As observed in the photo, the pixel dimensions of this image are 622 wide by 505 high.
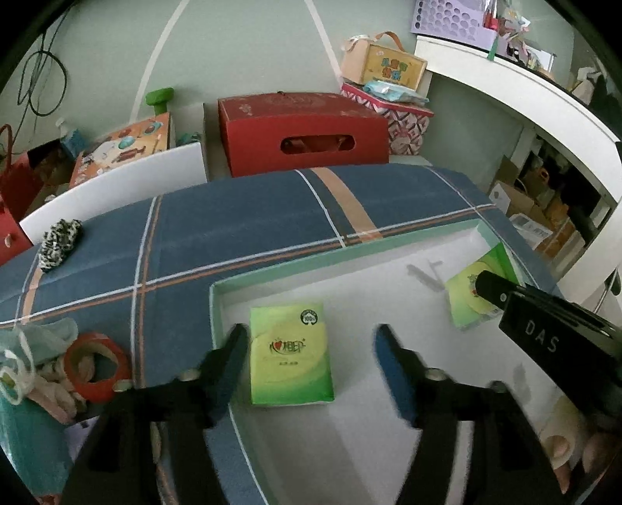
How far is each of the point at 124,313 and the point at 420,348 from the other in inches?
9.71

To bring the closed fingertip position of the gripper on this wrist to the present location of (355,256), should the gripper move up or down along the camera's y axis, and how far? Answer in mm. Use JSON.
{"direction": "up", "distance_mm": 43}

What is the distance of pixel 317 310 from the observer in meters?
0.15

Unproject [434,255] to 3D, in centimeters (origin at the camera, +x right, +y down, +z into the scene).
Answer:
(12.8, -1.2, 22.3)

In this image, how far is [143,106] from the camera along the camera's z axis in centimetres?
38.2

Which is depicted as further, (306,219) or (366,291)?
(306,219)

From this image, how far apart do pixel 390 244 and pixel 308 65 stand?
0.59m

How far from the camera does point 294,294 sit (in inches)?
7.17

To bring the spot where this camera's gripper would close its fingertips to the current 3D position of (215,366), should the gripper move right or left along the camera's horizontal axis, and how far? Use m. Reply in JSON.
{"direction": "left", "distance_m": 0.035}

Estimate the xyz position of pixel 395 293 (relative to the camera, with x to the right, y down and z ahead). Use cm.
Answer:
(7.2, 2.2, 19.2)

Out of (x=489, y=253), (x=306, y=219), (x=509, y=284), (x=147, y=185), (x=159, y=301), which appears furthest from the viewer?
(x=147, y=185)

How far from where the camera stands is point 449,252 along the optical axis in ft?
0.75

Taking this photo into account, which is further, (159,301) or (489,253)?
(159,301)

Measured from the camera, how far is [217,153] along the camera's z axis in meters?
0.46

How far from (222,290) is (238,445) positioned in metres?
0.10

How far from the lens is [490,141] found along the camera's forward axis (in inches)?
35.58

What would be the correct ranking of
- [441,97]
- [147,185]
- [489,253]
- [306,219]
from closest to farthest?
1. [489,253]
2. [306,219]
3. [147,185]
4. [441,97]

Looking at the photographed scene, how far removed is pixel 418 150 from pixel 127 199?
2.321 feet

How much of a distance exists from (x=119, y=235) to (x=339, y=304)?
256 millimetres

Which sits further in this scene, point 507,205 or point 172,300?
point 507,205

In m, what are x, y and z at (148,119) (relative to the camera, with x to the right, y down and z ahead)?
(-0.330, -0.301, 0.334)

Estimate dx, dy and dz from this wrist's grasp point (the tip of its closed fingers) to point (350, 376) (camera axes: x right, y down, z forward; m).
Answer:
(0.028, 0.039, 0.018)

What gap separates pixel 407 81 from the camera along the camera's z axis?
47.5 centimetres

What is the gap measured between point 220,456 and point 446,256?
0.874 ft

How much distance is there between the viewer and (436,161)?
2.980 ft

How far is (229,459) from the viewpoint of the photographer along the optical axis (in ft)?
0.35

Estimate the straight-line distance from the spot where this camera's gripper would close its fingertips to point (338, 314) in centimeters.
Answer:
5.1
